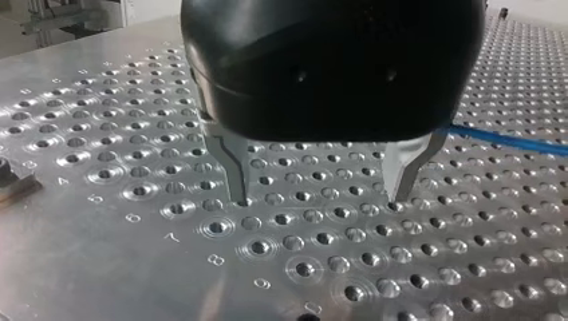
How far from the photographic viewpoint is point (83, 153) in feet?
0.639

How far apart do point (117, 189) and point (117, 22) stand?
1984 millimetres

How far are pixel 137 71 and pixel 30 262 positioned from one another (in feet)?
0.558

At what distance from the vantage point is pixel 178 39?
33.9 cm

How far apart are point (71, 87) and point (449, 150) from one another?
0.756ft

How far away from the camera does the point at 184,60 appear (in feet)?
0.993

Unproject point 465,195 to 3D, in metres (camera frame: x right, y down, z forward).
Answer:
(0.091, 0.012, 0.210)

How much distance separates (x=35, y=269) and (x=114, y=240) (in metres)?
0.027

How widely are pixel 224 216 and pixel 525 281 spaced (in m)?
0.126

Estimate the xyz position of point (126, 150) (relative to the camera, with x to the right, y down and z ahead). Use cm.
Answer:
(-8.0, -1.1, 20.2)

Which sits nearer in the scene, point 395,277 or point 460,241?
point 395,277

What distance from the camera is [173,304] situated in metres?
0.135

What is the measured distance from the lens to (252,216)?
17.5cm

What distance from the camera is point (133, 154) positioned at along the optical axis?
0.200 metres

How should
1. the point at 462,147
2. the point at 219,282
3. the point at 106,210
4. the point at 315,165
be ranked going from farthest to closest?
the point at 462,147 > the point at 315,165 > the point at 106,210 > the point at 219,282

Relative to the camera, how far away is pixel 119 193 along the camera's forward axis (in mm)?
175

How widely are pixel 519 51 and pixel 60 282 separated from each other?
48.8 cm

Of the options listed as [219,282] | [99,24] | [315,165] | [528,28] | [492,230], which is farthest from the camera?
[99,24]

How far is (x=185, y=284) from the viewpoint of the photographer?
0.467ft

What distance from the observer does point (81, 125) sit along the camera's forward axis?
0.214m

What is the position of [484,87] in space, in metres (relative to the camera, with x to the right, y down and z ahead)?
(0.164, -0.072, 0.343)

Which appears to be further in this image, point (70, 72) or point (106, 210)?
point (70, 72)

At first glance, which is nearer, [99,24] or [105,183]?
[105,183]
